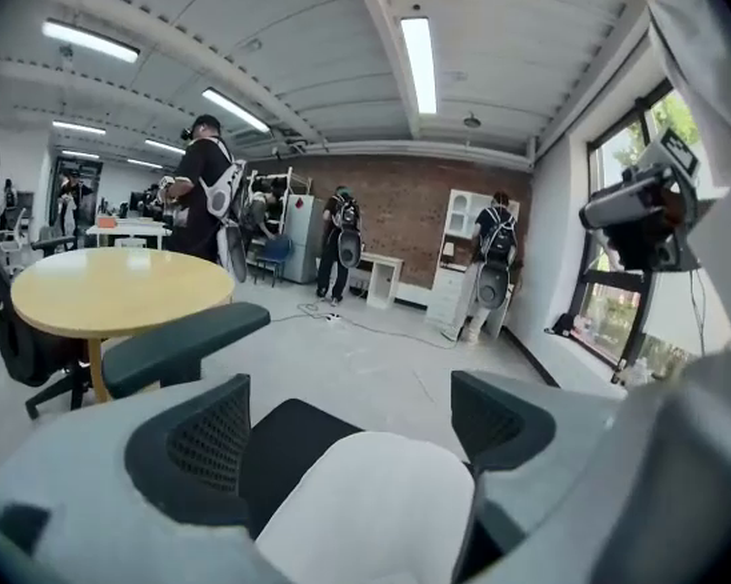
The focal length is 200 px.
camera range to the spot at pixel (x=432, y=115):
2.16 metres.
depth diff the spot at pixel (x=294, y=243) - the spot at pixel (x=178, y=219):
2.28 metres.
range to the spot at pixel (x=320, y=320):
2.12 metres.
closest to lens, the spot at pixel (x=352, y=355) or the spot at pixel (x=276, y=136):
The spot at pixel (x=352, y=355).
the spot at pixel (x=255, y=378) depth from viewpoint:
1.08 metres.
